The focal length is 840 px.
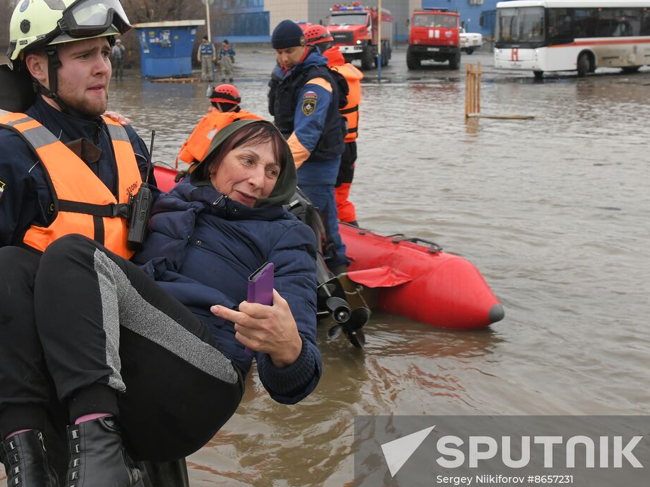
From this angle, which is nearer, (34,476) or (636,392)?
(34,476)

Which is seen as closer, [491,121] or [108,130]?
[108,130]

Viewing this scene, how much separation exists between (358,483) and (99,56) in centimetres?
237

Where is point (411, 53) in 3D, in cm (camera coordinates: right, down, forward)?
(391, -857, 3804)

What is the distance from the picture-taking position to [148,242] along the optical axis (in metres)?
2.39

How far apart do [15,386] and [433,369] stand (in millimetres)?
3728

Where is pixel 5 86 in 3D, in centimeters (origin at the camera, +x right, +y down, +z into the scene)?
(-92, -45, 241)

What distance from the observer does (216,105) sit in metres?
6.93

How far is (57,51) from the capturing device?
238cm

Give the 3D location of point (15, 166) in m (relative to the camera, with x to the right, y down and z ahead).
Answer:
(-0.81, -0.20, 2.20)

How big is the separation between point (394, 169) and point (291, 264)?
10.3 meters

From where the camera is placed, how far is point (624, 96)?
2391cm

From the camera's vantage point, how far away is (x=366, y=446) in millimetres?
4325

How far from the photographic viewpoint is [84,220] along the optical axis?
227 cm

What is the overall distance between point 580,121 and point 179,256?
17.1m

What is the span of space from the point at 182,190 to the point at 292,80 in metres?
4.09

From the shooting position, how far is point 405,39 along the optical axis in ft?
253

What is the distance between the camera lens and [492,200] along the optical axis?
10225 mm

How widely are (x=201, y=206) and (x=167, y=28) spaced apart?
1320 inches

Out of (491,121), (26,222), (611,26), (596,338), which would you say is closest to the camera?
(26,222)

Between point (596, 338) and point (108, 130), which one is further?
point (596, 338)

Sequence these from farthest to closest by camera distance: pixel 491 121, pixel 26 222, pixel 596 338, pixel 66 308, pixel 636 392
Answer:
pixel 491 121, pixel 596 338, pixel 636 392, pixel 26 222, pixel 66 308

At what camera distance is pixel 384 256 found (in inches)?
255
